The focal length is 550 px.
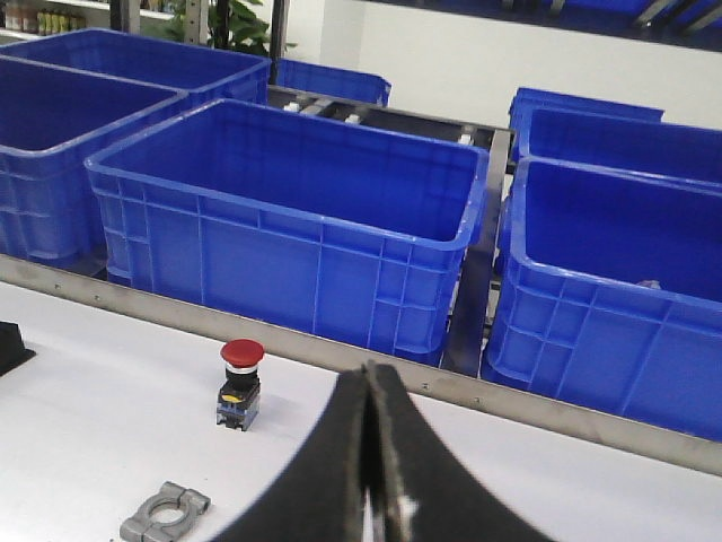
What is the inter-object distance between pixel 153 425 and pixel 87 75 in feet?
2.132

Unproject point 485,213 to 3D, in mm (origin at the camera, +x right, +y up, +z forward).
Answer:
(219, 75, 950)

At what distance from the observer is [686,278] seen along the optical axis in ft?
2.552

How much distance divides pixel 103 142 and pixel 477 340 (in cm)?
51.5

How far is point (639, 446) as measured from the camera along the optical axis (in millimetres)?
558

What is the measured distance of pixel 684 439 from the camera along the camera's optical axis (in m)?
0.543

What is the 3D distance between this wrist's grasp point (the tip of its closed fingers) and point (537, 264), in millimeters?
431

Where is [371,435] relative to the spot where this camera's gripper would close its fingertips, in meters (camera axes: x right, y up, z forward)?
(-0.001, 0.003, -0.026)

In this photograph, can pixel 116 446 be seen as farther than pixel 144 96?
No

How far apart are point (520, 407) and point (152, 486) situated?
358 mm

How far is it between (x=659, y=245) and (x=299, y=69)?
165.7 centimetres

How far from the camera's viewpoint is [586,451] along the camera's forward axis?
1.817 feet

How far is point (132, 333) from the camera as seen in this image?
638 mm

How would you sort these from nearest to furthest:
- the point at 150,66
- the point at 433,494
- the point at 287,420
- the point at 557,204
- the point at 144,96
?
1. the point at 433,494
2. the point at 287,420
3. the point at 557,204
4. the point at 144,96
5. the point at 150,66

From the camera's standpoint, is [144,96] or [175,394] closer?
[175,394]

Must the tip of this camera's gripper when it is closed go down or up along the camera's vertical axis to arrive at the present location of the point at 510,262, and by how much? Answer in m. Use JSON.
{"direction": "up", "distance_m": 0.028}

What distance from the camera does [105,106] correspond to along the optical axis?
0.918 meters

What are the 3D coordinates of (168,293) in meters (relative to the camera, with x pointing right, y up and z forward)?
(-0.224, -0.041, 0.662)

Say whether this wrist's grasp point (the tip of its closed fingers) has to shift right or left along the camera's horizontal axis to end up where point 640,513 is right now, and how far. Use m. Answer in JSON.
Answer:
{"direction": "right", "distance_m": 0.242}

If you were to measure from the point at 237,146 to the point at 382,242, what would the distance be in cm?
42.5

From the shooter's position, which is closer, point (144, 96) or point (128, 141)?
point (128, 141)

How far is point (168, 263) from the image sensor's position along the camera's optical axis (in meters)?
0.641

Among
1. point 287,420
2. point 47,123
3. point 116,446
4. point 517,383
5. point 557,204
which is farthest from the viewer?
point 47,123

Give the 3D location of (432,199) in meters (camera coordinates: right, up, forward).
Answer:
(0.111, 0.087, 0.823)

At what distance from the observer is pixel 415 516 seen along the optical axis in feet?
0.215

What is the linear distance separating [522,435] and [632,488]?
10.4 centimetres

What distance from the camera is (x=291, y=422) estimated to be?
1.745 feet
